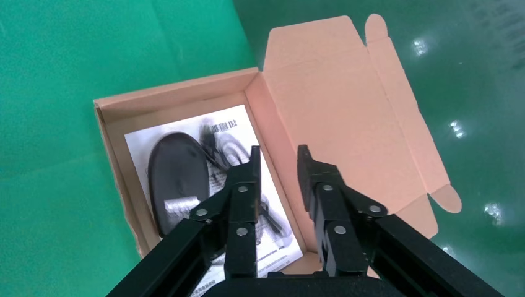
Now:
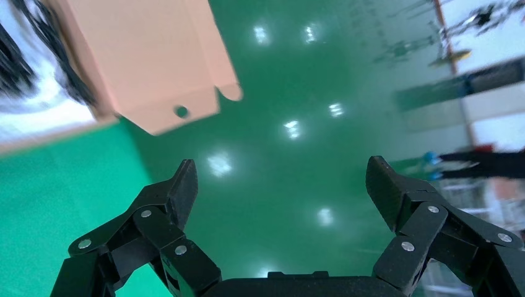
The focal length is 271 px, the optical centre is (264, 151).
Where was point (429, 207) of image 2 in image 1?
on the gripper
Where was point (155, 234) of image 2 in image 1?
on the gripper
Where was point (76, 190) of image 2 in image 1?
out of view
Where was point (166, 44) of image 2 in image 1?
[374, 155]
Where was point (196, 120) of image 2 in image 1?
hidden
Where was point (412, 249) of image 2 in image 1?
on the gripper
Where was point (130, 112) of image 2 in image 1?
hidden
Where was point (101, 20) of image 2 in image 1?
[313, 143]
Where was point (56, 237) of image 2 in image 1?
out of view
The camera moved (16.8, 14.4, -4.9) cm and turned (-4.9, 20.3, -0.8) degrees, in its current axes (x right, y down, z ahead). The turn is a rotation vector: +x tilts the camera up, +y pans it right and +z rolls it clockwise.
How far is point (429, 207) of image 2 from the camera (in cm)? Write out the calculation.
Same point in image 1: it moves with the camera, so can't triangulate
Depth by eye ≈ 10.0 cm
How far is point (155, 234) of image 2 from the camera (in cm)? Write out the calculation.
Same point in image 1: it moves with the camera, so can't triangulate
Depth by eye ≈ 9.0 cm
